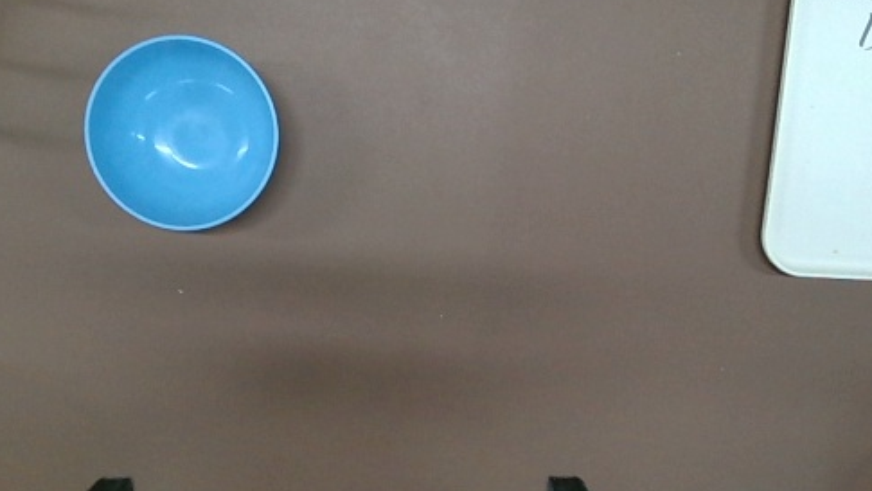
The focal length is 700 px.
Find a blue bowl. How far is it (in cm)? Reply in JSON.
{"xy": [178, 114], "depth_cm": 51.7}
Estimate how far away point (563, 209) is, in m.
0.546
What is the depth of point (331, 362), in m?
0.559
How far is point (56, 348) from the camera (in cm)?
55.4
